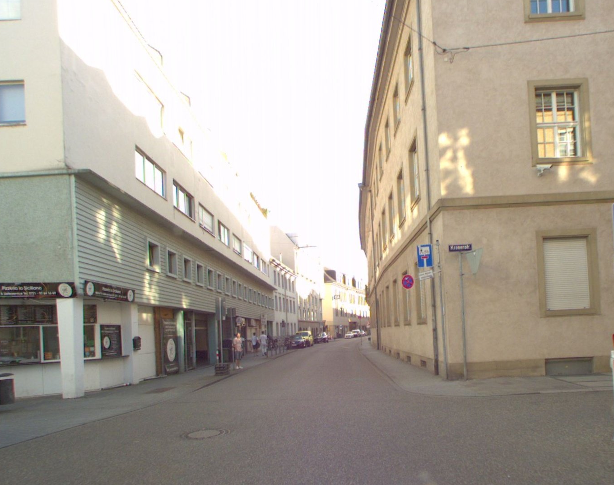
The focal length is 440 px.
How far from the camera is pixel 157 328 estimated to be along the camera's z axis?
18630 millimetres

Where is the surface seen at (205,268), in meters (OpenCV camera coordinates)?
(-5.59, 1.50, 24.55)

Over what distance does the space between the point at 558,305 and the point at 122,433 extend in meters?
11.5

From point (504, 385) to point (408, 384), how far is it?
246 cm

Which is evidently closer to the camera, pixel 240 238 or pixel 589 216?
pixel 589 216

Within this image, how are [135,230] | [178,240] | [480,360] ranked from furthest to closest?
1. [178,240]
2. [135,230]
3. [480,360]

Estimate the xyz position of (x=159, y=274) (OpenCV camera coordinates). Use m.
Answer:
(-6.01, 1.36, 18.24)

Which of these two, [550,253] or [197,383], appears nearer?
[550,253]

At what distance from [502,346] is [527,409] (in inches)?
196

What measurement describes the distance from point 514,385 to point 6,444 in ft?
33.7

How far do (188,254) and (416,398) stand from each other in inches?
621

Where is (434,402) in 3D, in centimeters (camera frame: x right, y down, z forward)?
(251, 307, 809)

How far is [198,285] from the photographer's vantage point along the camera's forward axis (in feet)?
75.0

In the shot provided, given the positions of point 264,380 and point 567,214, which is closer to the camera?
point 567,214

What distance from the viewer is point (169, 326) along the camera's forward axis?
19.4m

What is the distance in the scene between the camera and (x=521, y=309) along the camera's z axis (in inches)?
467

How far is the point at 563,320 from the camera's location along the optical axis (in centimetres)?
1172

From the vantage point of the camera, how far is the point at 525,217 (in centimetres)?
1232

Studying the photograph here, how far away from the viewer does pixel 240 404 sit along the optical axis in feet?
28.9

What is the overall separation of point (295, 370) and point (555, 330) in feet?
31.9

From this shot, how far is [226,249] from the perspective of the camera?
3049 centimetres

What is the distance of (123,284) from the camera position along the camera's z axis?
15.2 meters

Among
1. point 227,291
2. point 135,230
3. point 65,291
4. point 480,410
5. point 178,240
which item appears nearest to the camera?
point 480,410
